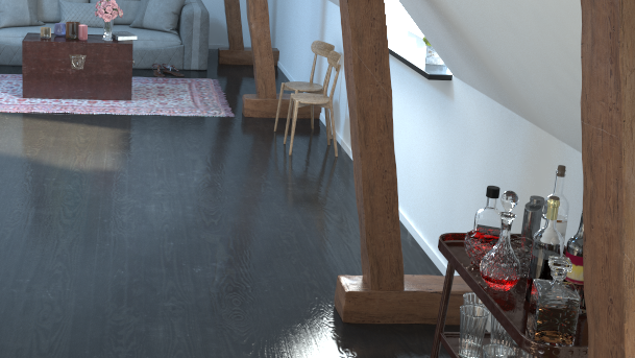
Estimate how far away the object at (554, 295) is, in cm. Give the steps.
Endpoints: (561, 256), (550, 344)
Real span: about 22.3 cm
Apparent span = sqrt((561 - 550)^2 + (344 - 256)^2) = 89 px
Focal length: about 920 px
Distance from the camera = focal length * real span / apparent span = 920 * 22.3 / 89 = 230.5 cm
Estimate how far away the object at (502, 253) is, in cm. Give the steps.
Endpoints: (500, 213), (509, 291)
Real span: about 22.1 cm
Apparent span = sqrt((509 - 500)^2 + (291 - 213)^2) = 79 px
Distance from the camera = focal length * real span / apparent span = 920 * 22.1 / 79 = 257.4 cm
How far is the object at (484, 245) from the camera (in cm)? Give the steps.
Endpoints: (465, 246), (531, 256)
Real span: about 20.0 cm
Apparent span = sqrt((531 - 465)^2 + (256 - 246)^2) = 67 px
Distance from the camera = focal length * real span / apparent span = 920 * 20.0 / 67 = 274.6 cm
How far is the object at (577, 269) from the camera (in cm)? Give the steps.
Endpoints: (582, 216), (583, 310)
Real span: about 25.1 cm
Apparent span = sqrt((583 - 582)^2 + (310 - 216)^2) = 94 px
Distance from the camera = focal length * real span / apparent span = 920 * 25.1 / 94 = 245.7 cm
